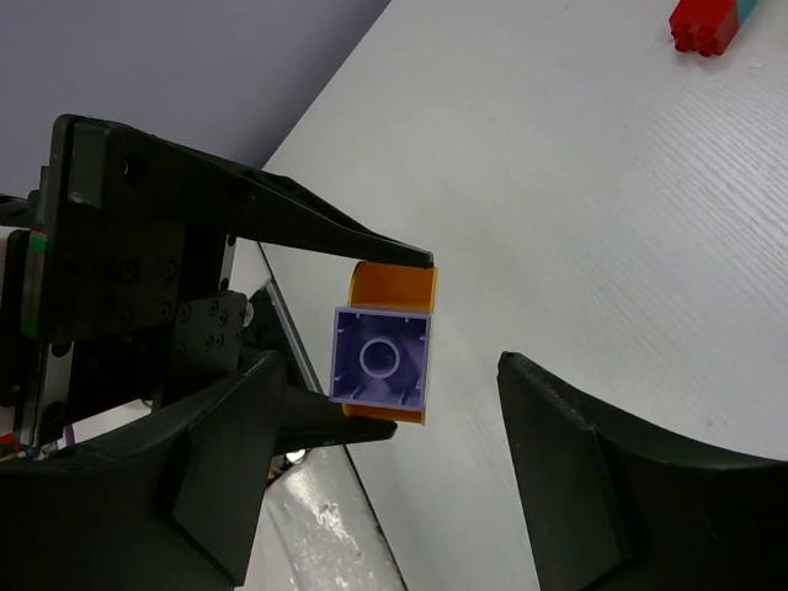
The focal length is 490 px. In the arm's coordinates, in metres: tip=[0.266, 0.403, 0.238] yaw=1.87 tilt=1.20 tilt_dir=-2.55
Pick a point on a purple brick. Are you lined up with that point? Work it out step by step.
Purple brick: pixel (382, 345)
Spot straight below the gripper: (421, 366)
Offset right in the image ≈ -0.012 m
Offset up in the image ≈ 0.008 m
Image right, in the arm's axes = (cos(yaw), sin(yaw)) = (cos(1.87), sin(1.87)) = (-0.295, 0.956)
Image up, in the arm's axes = (-sin(yaw), cos(yaw)) = (-0.956, -0.295)
Move = offset right × image right + offset up × image up = -0.012 × (-0.295, 0.956) + 0.008 × (-0.956, -0.295) = (-0.004, -0.014) m
Goal = tip + move = (0.266, 0.403) + (-0.004, -0.014) = (0.262, 0.389) m
Distance to move = √((-0.004)² + (-0.014)²) = 0.015 m
Lined up (within 0.02 m)? 0.015 < 0.02, so yes
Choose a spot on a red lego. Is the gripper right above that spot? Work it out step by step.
Red lego: pixel (704, 25)
Spot straight below the gripper: (421, 366)
Offset right in the image ≈ 0.097 m
Offset up in the image ≈ 0.221 m
Image right, in the arm's axes = (cos(yaw), sin(yaw)) = (cos(1.87), sin(1.87)) = (-0.295, 0.956)
Image up, in the arm's axes = (-sin(yaw), cos(yaw)) = (-0.956, -0.295)
Move = offset right × image right + offset up × image up = 0.097 × (-0.295, 0.956) + 0.221 × (-0.956, -0.295) = (-0.240, 0.028) m
Goal = tip + move = (0.266, 0.403) + (-0.240, 0.028) = (0.026, 0.431) m
Distance to move = √((-0.240)² + 0.028²) = 0.242 m
Lined up (within 0.02 m)? 0.242 ≥ 0.02, so no
